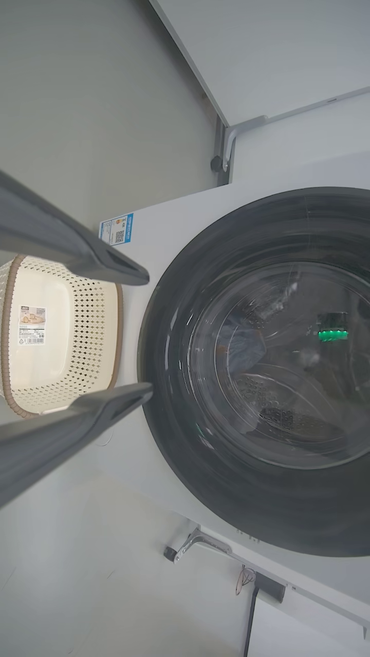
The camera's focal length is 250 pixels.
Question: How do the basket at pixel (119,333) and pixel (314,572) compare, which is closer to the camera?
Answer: pixel (314,572)

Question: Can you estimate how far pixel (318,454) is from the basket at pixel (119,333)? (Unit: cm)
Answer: 41.0 centimetres

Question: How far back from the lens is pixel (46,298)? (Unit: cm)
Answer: 53.2 centimetres

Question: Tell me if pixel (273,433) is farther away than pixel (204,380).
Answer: no

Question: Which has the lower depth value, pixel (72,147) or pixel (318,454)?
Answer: pixel (318,454)

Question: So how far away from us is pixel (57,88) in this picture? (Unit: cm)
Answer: 43.9 centimetres

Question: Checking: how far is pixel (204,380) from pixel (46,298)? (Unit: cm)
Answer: 37.0 centimetres

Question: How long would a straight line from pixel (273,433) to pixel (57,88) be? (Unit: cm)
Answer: 70.6 centimetres

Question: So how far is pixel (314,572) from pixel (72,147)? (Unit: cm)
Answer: 82.8 centimetres

